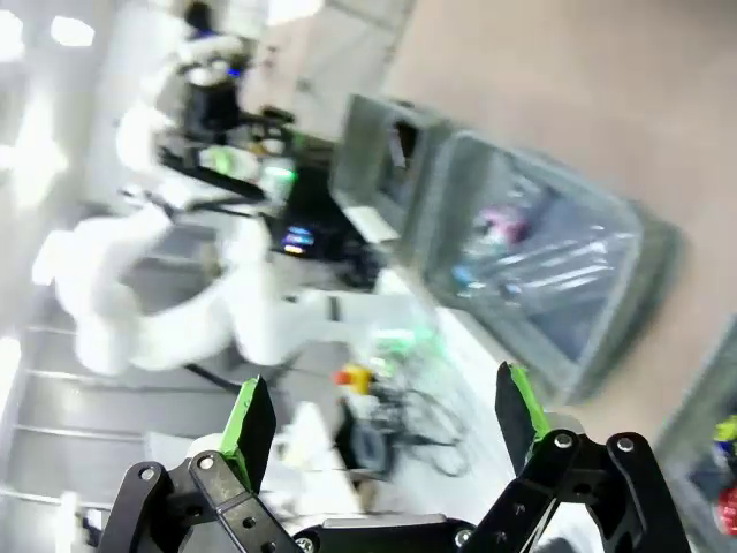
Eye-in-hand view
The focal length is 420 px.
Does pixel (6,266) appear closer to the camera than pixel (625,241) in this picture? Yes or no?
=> No.
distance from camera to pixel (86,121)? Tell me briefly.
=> Pixel (86,121) has a depth from the camera of 3.62m.
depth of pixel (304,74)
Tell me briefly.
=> The image puts pixel (304,74) at a depth of 1.68m.
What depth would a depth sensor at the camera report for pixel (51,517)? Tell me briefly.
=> Pixel (51,517) lies at roughly 1.91m from the camera.
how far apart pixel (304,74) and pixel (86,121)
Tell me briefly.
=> The distance of pixel (304,74) from pixel (86,121) is about 3.52m.
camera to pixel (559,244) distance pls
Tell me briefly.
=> Pixel (559,244) lies at roughly 0.48m from the camera.
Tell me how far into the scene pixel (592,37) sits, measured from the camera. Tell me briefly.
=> The scene depth at pixel (592,37) is 0.43m.
